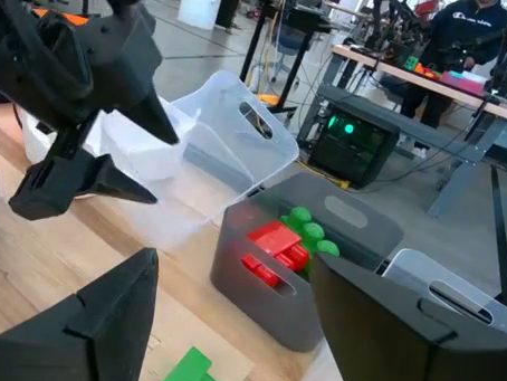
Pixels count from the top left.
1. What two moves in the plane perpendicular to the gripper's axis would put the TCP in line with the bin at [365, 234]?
7.4 inches right / 5.3 inches down
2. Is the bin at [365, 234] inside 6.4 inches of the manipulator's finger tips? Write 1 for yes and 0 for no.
0
